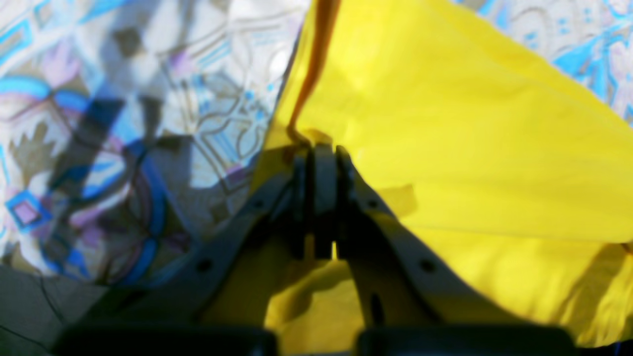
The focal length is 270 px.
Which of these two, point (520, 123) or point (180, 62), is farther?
point (520, 123)

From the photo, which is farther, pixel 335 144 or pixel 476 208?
pixel 476 208

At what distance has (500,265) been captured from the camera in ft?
0.556

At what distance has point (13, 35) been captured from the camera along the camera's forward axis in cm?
8.2

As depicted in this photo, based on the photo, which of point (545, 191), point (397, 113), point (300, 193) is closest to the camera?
point (300, 193)

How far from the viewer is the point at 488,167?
5.83 inches

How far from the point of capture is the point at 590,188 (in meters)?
0.173

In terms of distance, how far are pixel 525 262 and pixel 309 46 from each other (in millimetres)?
189

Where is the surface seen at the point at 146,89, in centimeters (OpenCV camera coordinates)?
(-6.3, -3.3, 9.6)

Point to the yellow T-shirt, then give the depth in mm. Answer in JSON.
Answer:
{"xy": [470, 148], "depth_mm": 141}

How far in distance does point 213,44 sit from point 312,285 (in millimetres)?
110

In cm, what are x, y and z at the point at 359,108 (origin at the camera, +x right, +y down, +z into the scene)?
(1.6, -3.2, 11.7)

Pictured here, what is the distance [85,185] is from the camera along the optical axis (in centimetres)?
9.7

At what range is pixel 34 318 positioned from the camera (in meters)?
0.102

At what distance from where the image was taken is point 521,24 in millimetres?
140

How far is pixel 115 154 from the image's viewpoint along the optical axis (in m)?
0.097

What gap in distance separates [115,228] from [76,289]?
0.029 meters

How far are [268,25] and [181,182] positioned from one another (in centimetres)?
7.0
